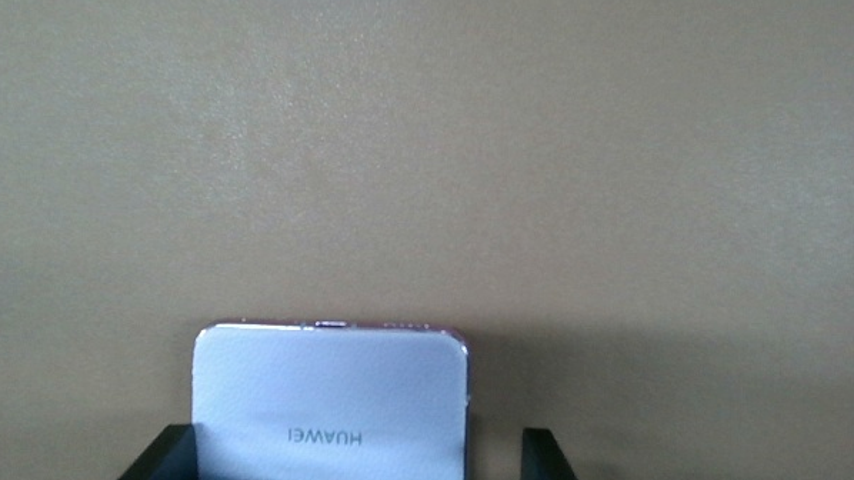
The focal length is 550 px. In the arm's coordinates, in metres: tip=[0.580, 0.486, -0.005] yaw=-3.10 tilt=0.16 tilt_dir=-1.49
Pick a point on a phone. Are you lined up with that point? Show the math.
Phone: at (332, 423)
Spot straight below the gripper: (364, 442)
Gap right in the picture ≈ -0.008 m
Gap up in the picture ≈ 0.011 m
Picture right, in the arm's axes = (cos(yaw), sin(yaw)) = (cos(-3.10), sin(-3.10)) = (-0.999, -0.042)
Picture up, in the arm's axes = (-sin(yaw), cos(yaw)) = (0.042, -0.999)
Move = gap right * picture right + gap up * picture up = -0.008 * (-0.999, -0.042) + 0.011 * (0.042, -0.999) = (0.008, -0.011) m
Target = tip + move = (0.580, 0.486) + (0.008, -0.011) = (0.588, 0.475) m
Distance to move = sqrt(0.008^2 + (-0.011)^2) = 0.014 m
Lined up (within 0.02 m)? 0.014 < 0.02, so yes
